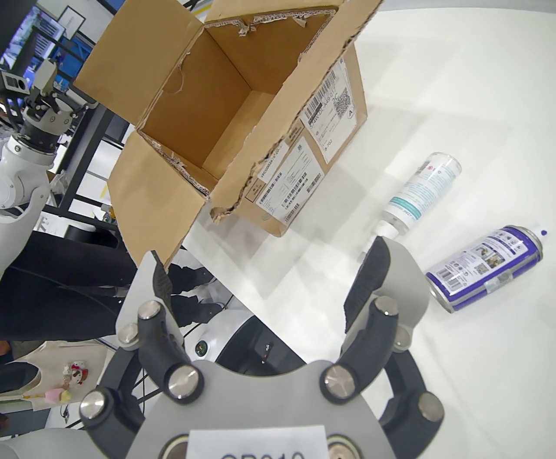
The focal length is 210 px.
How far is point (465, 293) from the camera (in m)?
0.186
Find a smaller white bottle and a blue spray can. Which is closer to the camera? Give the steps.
Smaller white bottle: pixel (419, 191), depth ~ 23.4 cm
Blue spray can: pixel (484, 267), depth ~ 18.6 cm
Compare the depths: 18.6 < 23.4
Closer to the camera: blue spray can
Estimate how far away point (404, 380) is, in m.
0.069
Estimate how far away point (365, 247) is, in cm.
27.6
